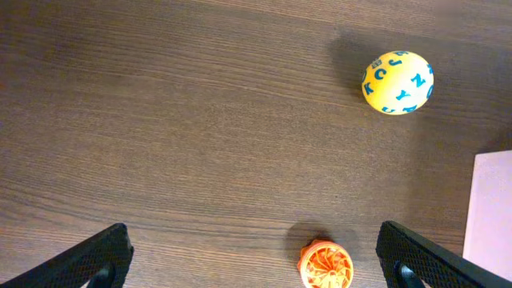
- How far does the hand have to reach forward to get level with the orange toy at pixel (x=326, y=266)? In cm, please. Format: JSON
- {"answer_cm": 10.0}
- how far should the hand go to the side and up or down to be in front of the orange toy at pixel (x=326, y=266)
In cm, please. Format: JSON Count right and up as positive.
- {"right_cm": 6.6, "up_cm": -14.2}
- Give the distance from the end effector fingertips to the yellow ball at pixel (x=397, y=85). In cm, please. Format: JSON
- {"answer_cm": 22.2}
